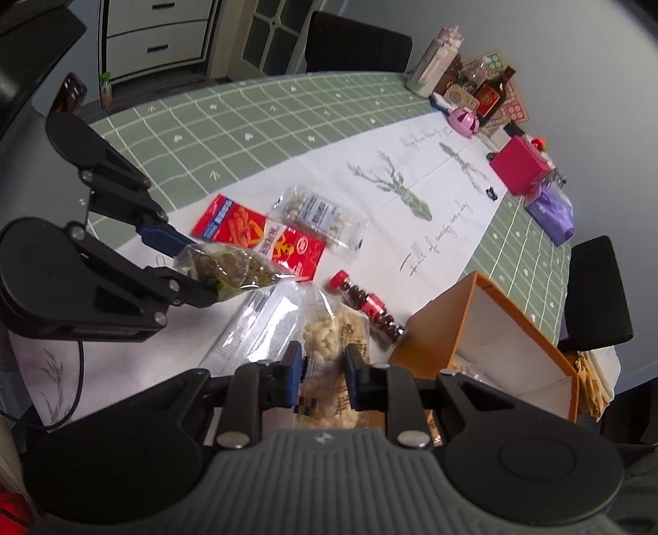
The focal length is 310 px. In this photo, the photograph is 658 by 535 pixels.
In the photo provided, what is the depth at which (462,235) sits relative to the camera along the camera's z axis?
18.99 inches

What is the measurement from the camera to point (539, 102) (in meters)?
0.695

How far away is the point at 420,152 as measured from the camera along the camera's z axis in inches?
22.50

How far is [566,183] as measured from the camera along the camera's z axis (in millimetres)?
767

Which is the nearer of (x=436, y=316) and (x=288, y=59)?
(x=436, y=316)

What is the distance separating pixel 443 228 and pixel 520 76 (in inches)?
29.87

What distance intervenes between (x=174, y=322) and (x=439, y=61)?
86.8 cm

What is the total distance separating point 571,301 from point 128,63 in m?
2.294

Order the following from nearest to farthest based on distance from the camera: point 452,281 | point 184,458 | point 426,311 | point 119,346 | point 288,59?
point 184,458
point 119,346
point 426,311
point 452,281
point 288,59

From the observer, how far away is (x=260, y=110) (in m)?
0.456

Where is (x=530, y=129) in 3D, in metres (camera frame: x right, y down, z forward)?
(0.684, -0.494, 0.771)

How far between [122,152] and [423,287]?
44.0 cm

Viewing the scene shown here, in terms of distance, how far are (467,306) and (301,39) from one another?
1.576m

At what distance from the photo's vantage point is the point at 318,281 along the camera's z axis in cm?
33.6

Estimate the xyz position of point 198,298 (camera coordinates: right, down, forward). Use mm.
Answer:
(-75, 12, 173)

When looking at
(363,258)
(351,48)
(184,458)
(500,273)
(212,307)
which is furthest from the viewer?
(351,48)

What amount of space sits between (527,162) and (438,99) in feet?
1.073

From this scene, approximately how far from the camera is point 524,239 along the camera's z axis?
0.581m

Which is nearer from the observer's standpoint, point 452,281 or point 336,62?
point 452,281

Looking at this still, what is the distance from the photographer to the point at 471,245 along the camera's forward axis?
480mm

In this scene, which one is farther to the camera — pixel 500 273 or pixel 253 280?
pixel 500 273

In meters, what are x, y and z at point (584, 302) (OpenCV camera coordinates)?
(0.654, 0.062, 0.572)

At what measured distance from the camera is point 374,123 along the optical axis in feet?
1.852
